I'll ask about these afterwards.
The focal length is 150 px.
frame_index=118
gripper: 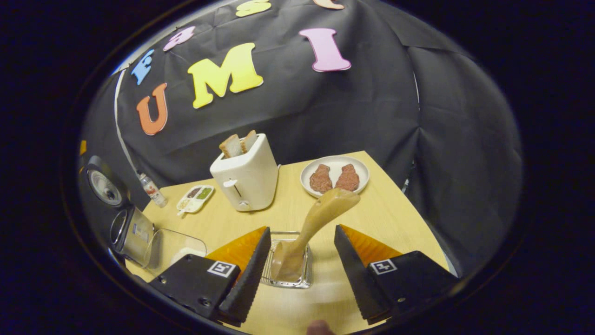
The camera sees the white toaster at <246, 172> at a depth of 313 mm.
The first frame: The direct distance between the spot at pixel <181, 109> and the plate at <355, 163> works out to 822 mm.
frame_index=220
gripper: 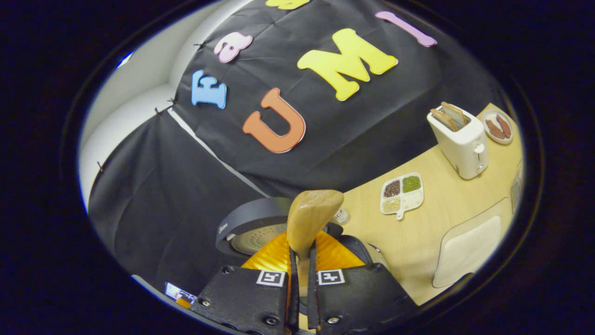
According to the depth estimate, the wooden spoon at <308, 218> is 90 mm from the camera.
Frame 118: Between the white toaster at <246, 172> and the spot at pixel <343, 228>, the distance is 245 mm.
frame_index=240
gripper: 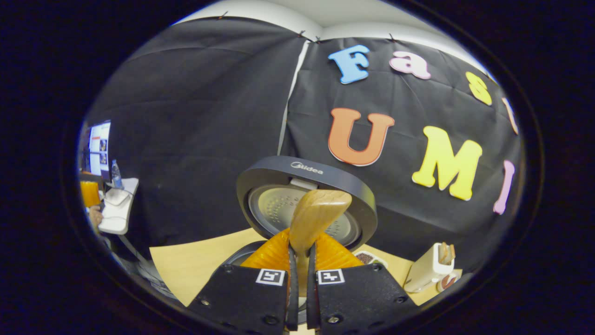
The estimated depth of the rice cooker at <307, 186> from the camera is 152 mm.
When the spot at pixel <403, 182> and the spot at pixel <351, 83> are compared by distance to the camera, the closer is the spot at pixel <403, 182>.
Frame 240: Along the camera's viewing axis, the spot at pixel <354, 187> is 148 mm out.
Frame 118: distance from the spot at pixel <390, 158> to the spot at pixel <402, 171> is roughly 151 mm
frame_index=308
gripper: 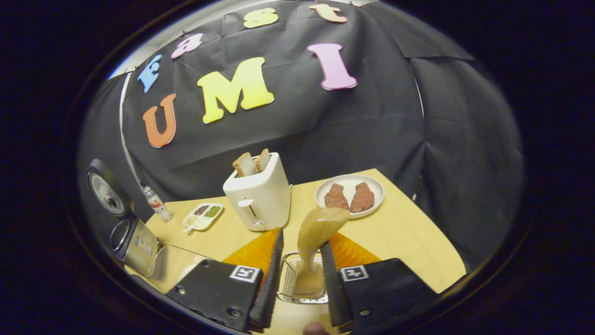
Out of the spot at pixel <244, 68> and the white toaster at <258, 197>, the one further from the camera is the spot at pixel <244, 68>.
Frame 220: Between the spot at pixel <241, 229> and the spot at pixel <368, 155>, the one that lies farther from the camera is the spot at pixel <368, 155>.
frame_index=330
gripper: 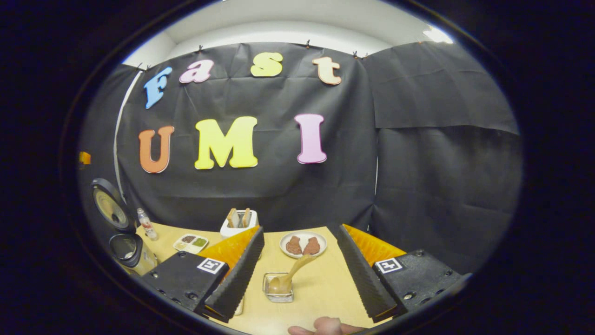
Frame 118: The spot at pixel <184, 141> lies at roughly 579 mm from the camera.
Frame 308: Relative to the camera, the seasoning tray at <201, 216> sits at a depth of 437 mm.
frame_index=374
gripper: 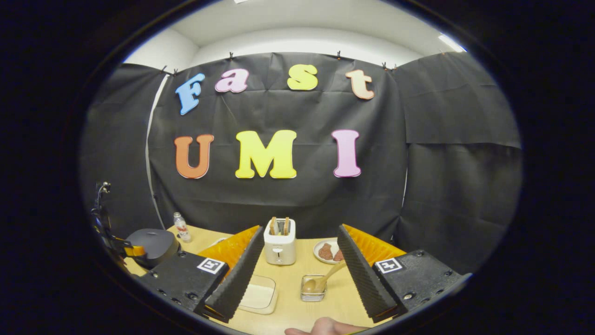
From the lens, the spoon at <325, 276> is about 324 mm away.
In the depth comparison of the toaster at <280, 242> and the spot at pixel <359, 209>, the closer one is the toaster at <280, 242>.
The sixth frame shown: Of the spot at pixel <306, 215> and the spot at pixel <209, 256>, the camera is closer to the spot at pixel <209, 256>.
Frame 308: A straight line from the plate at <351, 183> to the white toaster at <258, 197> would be 298 mm long.
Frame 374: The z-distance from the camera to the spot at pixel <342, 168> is 837 mm.
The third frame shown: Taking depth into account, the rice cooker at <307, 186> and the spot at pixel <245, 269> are 107 mm apart.
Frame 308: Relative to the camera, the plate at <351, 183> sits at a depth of 461 mm.
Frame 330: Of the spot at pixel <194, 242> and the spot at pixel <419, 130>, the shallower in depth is the spot at pixel <194, 242>.
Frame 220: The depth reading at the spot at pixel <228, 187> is 797 mm.
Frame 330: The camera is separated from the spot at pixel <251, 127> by 751 mm.
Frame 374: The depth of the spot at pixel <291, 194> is 830 mm.
